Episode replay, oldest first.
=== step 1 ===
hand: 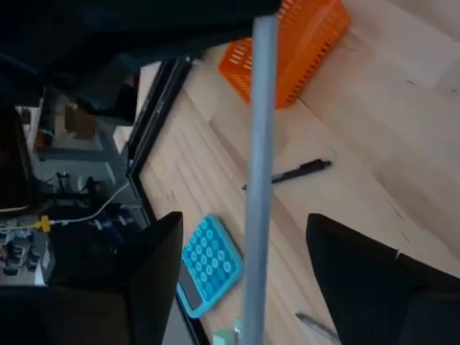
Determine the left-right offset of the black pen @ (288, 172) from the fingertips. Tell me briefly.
Something like 0.073 m to the right.
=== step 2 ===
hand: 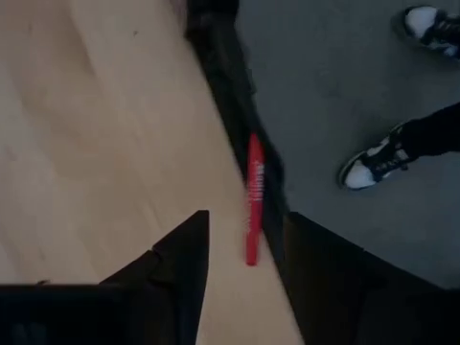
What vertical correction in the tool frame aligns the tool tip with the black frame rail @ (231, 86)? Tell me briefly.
Move 0.042 m up.
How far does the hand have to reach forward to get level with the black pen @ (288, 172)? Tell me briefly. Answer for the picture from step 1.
About 0.279 m along the axis.
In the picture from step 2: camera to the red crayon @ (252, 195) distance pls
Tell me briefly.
Somewhere near 0.196 m.
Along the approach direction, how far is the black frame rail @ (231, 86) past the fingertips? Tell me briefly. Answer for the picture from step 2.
The black frame rail @ (231, 86) is 0.097 m ahead.
